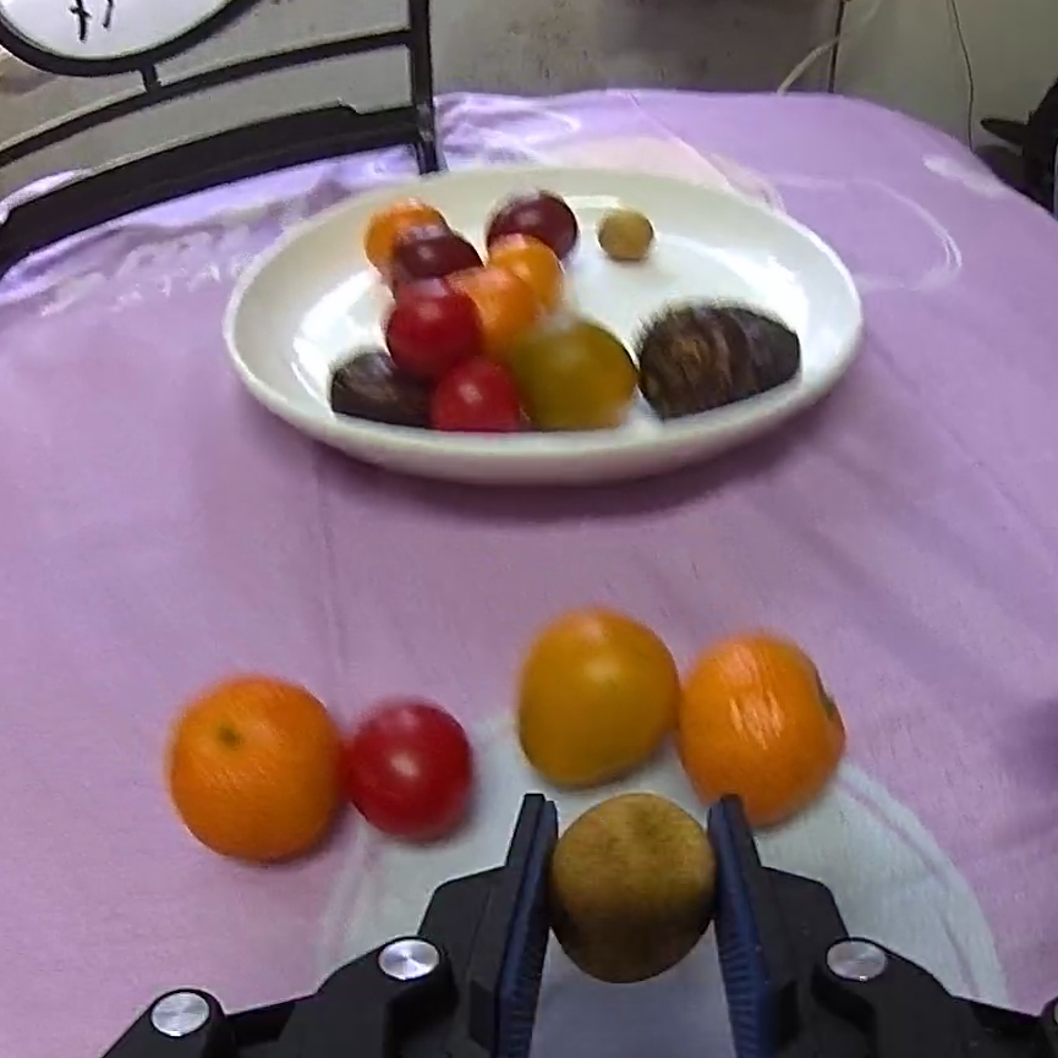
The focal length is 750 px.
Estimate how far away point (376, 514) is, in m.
0.23
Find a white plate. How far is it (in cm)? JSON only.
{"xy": [310, 306], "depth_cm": 28.0}
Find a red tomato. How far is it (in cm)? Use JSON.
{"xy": [411, 765], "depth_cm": 15.6}
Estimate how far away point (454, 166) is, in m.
0.41
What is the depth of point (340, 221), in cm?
30.3
